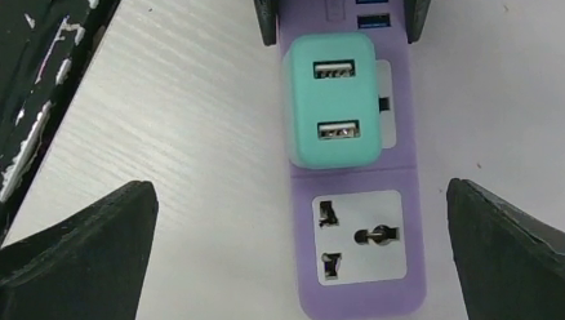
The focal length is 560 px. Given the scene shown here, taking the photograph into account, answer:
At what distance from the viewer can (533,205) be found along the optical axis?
24.8 cm

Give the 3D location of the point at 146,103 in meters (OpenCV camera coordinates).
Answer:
(-0.058, -0.024, 0.241)

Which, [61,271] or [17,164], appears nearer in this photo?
[61,271]

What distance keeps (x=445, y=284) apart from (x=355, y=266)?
64 mm

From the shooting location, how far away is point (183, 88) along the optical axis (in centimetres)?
24.1

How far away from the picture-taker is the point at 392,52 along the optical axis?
0.21m

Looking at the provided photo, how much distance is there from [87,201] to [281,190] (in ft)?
0.28

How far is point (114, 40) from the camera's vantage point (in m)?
0.24

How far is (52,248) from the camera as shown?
99mm

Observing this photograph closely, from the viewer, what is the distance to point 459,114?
24.3cm

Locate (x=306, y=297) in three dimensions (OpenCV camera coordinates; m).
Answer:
(0.009, 0.051, 0.210)

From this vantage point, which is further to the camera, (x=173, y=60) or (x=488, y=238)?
(x=173, y=60)

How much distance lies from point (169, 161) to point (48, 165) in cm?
5.2

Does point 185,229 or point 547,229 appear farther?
point 185,229

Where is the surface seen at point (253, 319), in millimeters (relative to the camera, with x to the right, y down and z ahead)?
(-12, 70, 250)

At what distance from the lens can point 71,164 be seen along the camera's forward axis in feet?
0.80

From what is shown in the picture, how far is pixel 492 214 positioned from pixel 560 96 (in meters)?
0.16

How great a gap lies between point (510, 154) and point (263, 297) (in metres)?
0.13

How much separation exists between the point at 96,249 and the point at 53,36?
0.517 feet

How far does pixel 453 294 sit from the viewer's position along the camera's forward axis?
25.1 centimetres

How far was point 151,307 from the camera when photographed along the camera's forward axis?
0.818 ft
